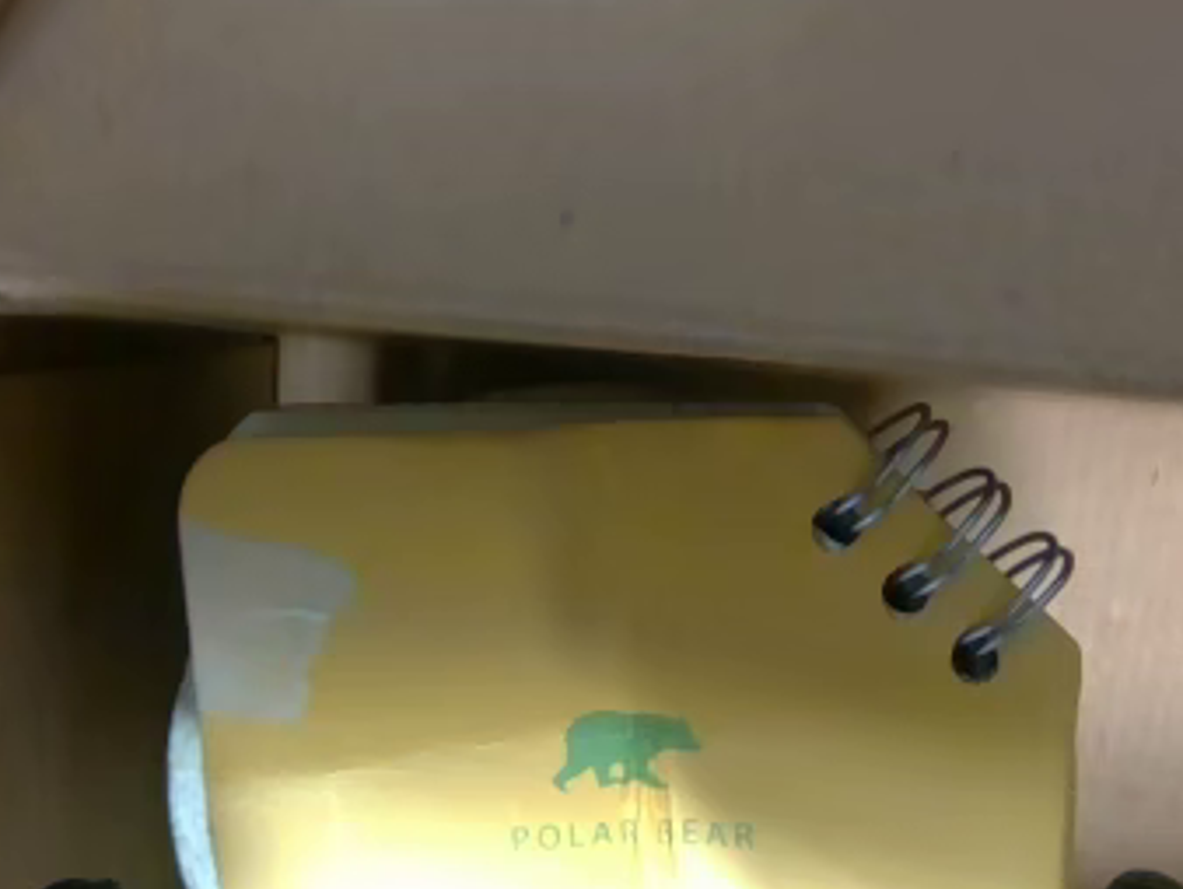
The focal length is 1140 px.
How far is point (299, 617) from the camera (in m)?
0.100
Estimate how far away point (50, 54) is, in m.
0.102
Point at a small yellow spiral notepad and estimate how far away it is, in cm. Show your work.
Pixel: (642, 831)
Opposite edges: (210, 805), (1068, 795)
Span in the image = sqrt((1068 - 210)^2 + (805 - 795)^2) = 858 px
True span ≈ 7.6 cm
Depth = focal length * true span / span in the image = 1140 * 7.6 / 858 = 10.1 cm
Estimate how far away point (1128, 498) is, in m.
0.191
